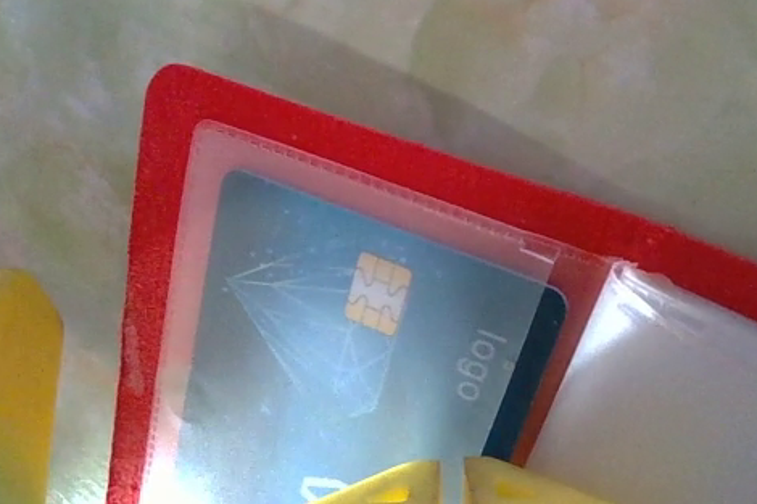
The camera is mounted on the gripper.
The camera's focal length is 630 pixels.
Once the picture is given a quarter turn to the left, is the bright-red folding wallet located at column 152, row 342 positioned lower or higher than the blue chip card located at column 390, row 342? Lower.
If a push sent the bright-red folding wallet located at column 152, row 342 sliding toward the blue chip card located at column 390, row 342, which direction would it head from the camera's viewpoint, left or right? Right.
